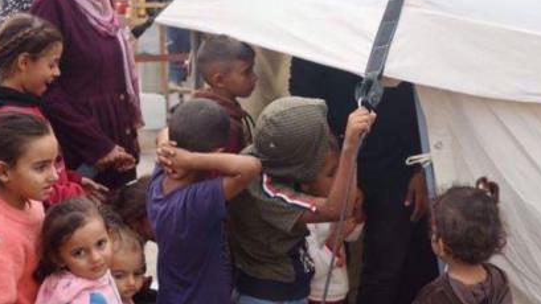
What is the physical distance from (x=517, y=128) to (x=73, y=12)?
1661mm

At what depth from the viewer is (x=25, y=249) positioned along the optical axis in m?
2.11

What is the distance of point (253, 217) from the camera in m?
2.57

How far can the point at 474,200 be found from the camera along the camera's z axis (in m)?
2.26

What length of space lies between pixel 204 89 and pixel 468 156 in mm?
1148

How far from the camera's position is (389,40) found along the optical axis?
2641 mm

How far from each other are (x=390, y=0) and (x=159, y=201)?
1077 mm

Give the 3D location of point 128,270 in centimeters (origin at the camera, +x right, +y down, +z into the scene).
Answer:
(-45, 38, 249)

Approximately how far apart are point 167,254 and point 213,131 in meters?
0.42

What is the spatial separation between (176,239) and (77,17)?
1024 millimetres

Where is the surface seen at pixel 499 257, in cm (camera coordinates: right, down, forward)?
(80, 37, 270)

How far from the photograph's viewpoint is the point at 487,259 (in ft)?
7.55

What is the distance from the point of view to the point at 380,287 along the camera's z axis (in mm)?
3550

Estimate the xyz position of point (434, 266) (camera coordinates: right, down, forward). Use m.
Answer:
(0.80, 0.56, 3.79)

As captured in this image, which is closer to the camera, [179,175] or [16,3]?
[179,175]

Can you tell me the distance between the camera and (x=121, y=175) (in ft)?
10.1

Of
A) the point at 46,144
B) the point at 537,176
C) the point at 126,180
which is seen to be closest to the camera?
the point at 46,144

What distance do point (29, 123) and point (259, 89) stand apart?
6.86ft

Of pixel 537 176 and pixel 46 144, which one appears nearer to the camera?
pixel 46 144

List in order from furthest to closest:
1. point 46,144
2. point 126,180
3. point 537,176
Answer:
1. point 126,180
2. point 537,176
3. point 46,144

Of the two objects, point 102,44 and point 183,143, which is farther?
point 102,44

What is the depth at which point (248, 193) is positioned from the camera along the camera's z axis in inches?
99.2

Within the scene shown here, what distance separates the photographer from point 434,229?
2.32 metres
